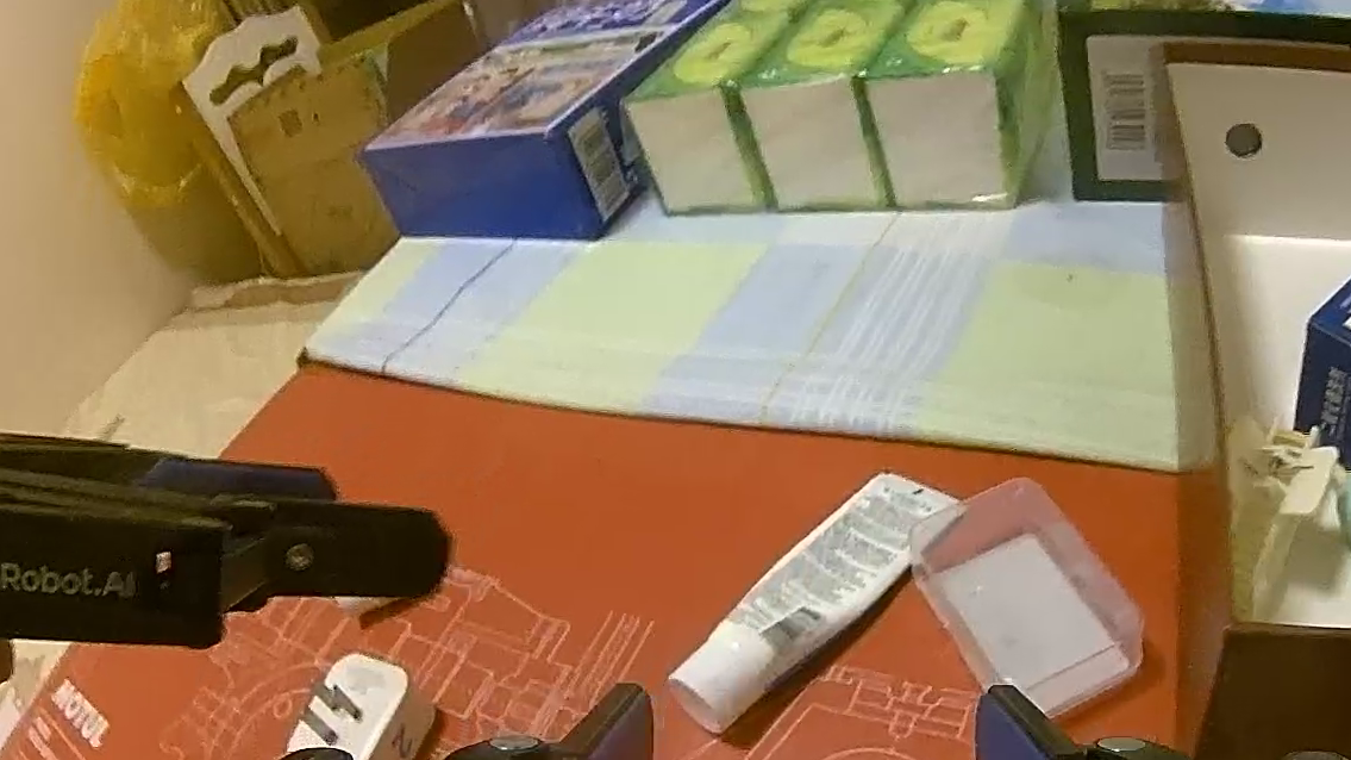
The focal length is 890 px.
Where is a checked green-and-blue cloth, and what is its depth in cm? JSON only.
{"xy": [818, 335], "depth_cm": 46.8}
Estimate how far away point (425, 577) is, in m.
0.186
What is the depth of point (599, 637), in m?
0.365
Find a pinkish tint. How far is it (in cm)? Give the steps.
Pixel: (1026, 597)
Edge pixels: (956, 646), (1098, 555)
Size in pixels = √((1098 - 956)² + (646 - 555)²) = 169 px
Real size ≈ 6.3 cm
Distance = focal length · real size / size in pixels = 890 · 6.3 / 169 = 33.2 cm
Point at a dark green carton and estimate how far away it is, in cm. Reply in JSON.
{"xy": [1211, 25], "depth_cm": 39.5}
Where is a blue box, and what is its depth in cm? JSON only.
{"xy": [532, 120], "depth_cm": 55.6}
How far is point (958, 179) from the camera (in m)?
0.508
